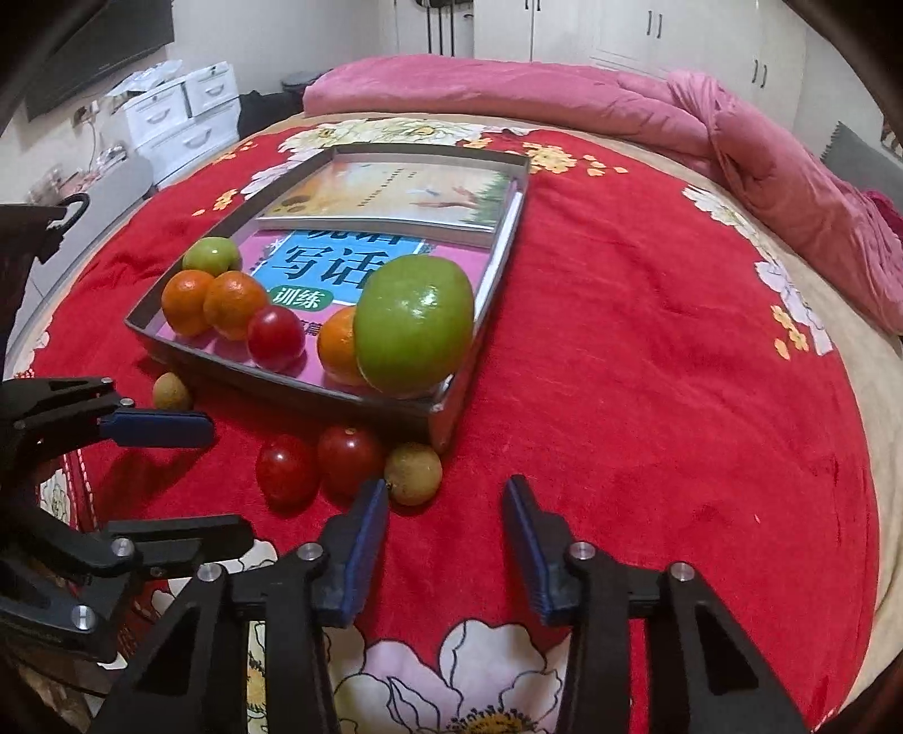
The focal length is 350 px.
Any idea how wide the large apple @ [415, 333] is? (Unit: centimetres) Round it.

4 centimetres

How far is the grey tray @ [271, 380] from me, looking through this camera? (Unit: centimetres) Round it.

13 centimetres

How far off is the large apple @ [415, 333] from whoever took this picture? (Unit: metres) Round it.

0.10 metres

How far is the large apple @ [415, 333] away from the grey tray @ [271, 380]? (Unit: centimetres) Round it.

7 centimetres

